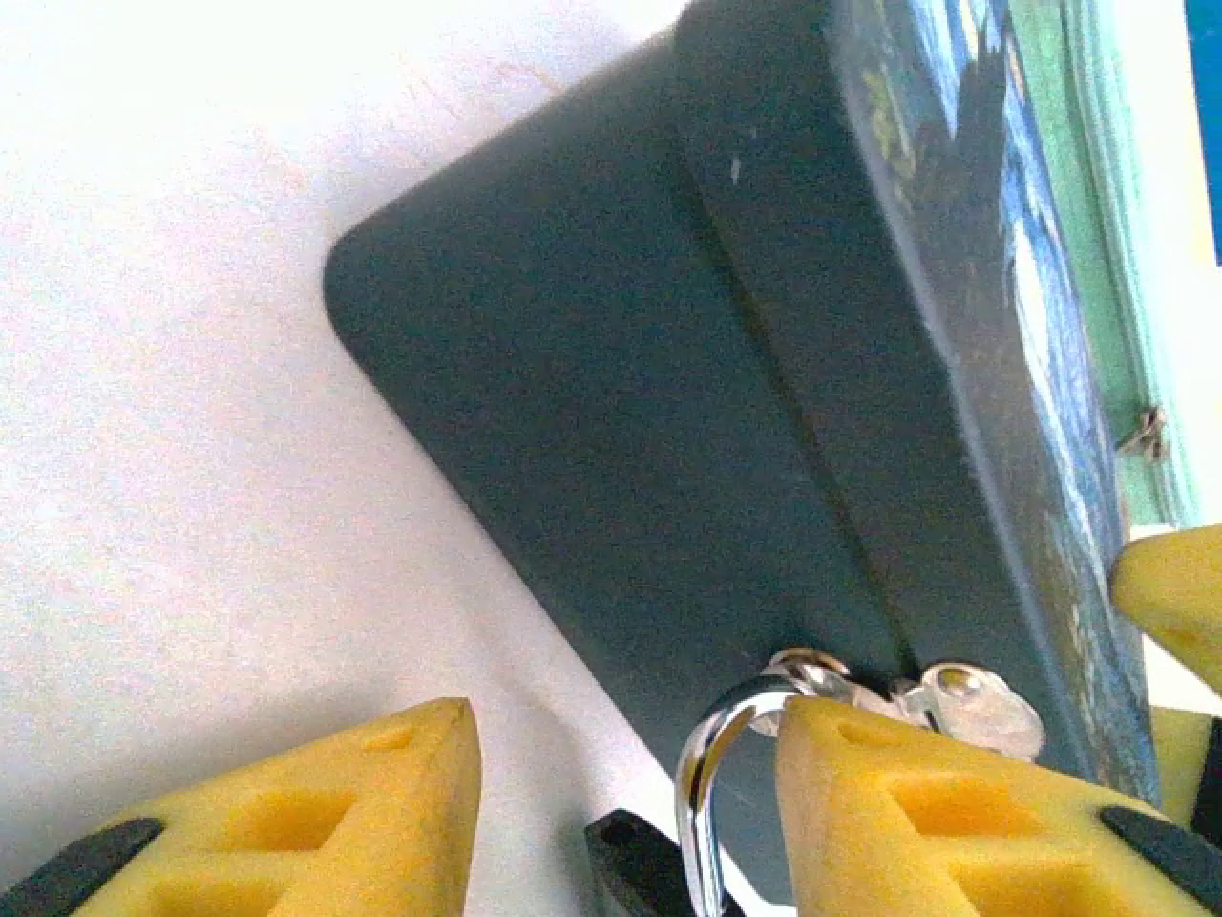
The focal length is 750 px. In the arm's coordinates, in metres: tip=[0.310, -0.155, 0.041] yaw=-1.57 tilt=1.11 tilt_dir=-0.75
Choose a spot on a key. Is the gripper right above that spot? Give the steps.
Key: pixel (978, 707)
Where the gripper would land: (469, 728)
Gap right in the picture ≈ 0.026 m
Gap up in the picture ≈ 0.003 m
Picture right, in the arm's axes = (cos(yaw), sin(yaw)) = (cos(-1.57), sin(-1.57)) = (0.001, -1.000)
Picture up, in the arm's axes = (-sin(yaw), cos(yaw)) = (1.000, 0.001)
Move = gap right × picture right + gap up × picture up = 0.026 × (0.001, -1.000) + 0.003 × (1.000, 0.001) = (0.003, -0.026) m
Goal = tip + move = (0.310, -0.155) + (0.003, -0.026) = (0.313, -0.181) m
Distance to move = √(0.003² + (-0.026)²) = 0.026 m
Lined up (within 0.02 m)? 0.026 ≥ 0.02, so no
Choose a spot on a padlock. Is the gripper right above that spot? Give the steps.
Padlock: pixel (688, 822)
Where the gripper would land: (469, 728)
Gap right in the picture ≈ 0.013 m
Gap up in the picture ≈ -0.012 m
Picture right, in the arm's axes = (cos(yaw), sin(yaw)) = (cos(-1.57), sin(-1.57)) = (0.001, -1.000)
Picture up, in the arm's axes = (-sin(yaw), cos(yaw)) = (1.000, 0.001)
Move = gap right × picture right + gap up × picture up = 0.013 × (0.001, -1.000) + (-0.012) × (1.000, 0.001) = (-0.012, -0.013) m
Goal = tip + move = (0.310, -0.155) + (-0.012, -0.013) = (0.298, -0.168) m
Distance to move = √((-0.012)² + (-0.013)²) = 0.018 m
Lined up (within 0.02 m)? 0.018 < 0.02, so yes
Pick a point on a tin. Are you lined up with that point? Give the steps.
Tin: pixel (631, 421)
Where the gripper would land: (469, 728)
Gap right in the picture ≈ -0.012 m, ignoring height (the point only appears right of the landing spot because of the viewpoint)
Gap up in the picture ≈ 0.036 m
Picture right, in the arm's axes = (cos(yaw), sin(yaw)) = (cos(-1.57), sin(-1.57)) = (0.001, -1.000)
Picture up, in the arm's axes = (-sin(yaw), cos(yaw)) = (1.000, 0.001)
Move = gap right × picture right + gap up × picture up = -0.012 × (0.001, -1.000) + 0.036 × (1.000, 0.001) = (0.036, 0.012) m
Goal = tip + move = (0.310, -0.155) + (0.036, 0.012) = (0.346, -0.143) m
Distance to move = √(0.036² + 0.012²) = 0.038 m
Lined up (within 0.02 m)? 0.038 ≥ 0.02, so no
